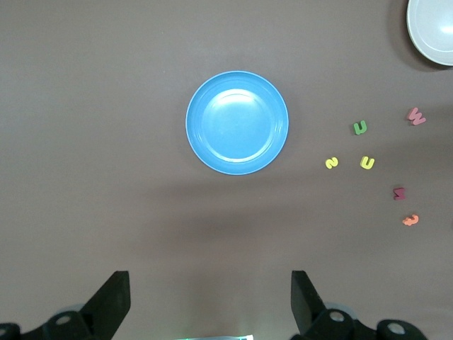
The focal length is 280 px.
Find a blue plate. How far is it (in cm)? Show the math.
Pixel: (236, 120)
Endpoints: (237, 71), (237, 174)
Apparent size = 174 - 71 = 103 px
Physical size ≈ 19.7 cm
Distance from the camera = focal length * physical size / apparent size = 280 * 19.7 / 103 = 53.6 cm
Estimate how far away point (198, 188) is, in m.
0.577
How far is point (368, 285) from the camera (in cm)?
62.5
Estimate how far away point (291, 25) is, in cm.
51.2
